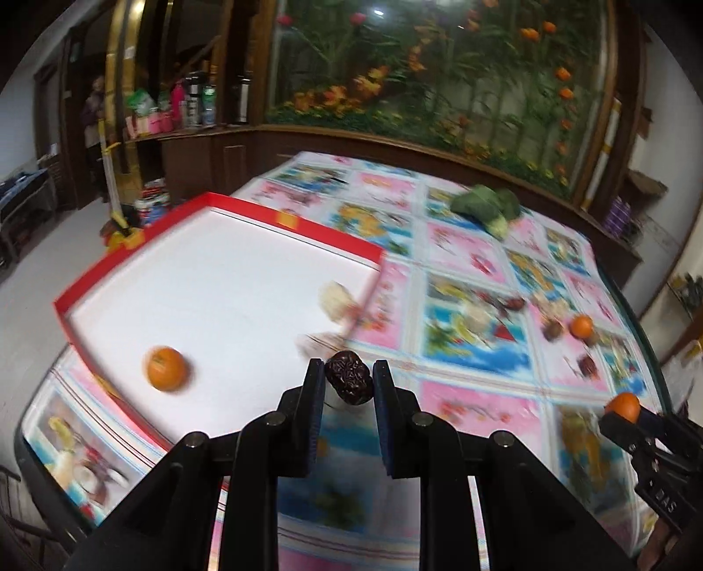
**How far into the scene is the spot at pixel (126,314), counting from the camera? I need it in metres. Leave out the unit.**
0.192

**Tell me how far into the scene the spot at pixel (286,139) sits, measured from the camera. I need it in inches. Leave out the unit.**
46.6

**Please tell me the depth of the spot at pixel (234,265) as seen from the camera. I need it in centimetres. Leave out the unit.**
26.5

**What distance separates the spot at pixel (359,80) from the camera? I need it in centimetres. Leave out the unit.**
96.6

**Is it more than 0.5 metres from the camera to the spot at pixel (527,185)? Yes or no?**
Yes.

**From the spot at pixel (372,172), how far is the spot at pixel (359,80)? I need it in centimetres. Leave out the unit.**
85.6

